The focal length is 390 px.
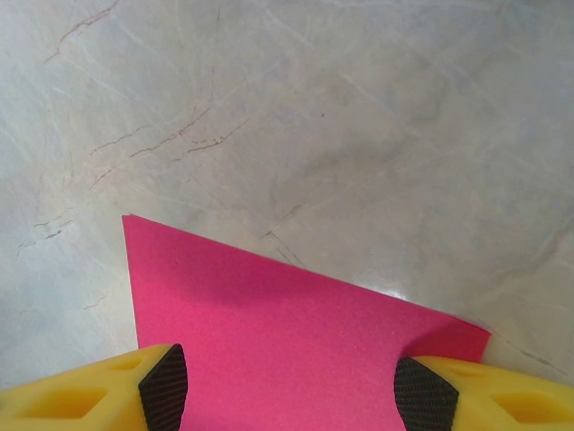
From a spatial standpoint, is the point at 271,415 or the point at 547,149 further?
the point at 271,415

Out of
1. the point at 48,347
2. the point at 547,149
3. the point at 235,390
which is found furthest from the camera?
the point at 48,347

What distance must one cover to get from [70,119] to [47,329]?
0.302 feet

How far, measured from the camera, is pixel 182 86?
8.6 centimetres

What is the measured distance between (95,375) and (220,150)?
2.05 inches

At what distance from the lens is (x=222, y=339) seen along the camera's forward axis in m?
0.11

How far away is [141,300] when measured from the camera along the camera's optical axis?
12.0cm

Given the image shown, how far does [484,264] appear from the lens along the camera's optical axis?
0.07m

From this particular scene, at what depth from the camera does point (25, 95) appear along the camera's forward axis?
0.11m

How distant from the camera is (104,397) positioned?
2.68 inches

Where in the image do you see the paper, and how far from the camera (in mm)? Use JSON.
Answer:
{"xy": [279, 347], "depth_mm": 102}

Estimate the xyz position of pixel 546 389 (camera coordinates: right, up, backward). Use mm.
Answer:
(46, -31, -67)

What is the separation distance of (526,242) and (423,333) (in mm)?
29

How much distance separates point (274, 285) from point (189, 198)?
30mm

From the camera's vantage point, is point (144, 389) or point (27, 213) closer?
point (144, 389)

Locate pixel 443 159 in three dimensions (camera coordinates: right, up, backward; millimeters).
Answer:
(28, 10, -69)

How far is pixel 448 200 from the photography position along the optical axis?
0.07 metres

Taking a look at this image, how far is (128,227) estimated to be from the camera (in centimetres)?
11.0
